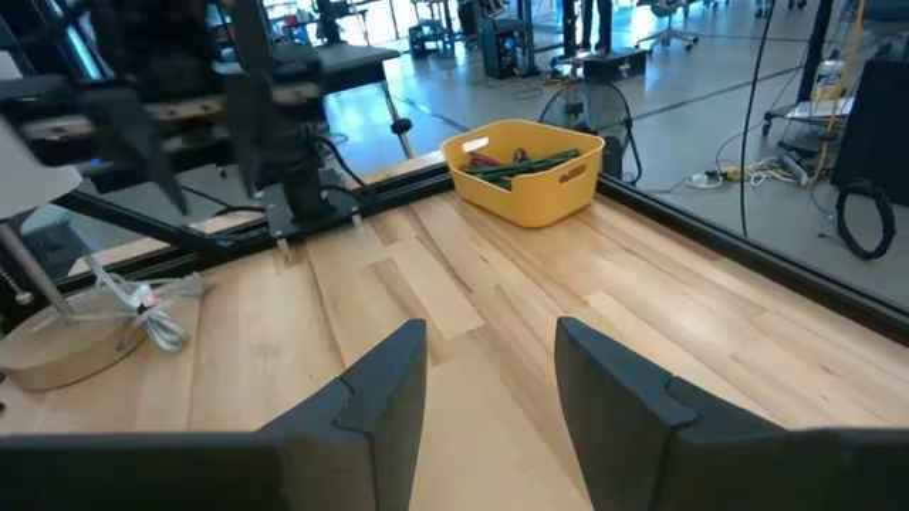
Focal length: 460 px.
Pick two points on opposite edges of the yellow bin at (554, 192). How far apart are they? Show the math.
True size ≈ 21.7 cm
Edge pixels: (443, 154), (594, 189)
Size in the image = √((594 - 443)² + (189 - 154)²) = 155 px
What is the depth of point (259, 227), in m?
0.677
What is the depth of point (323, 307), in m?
0.502
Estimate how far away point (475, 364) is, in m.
0.395
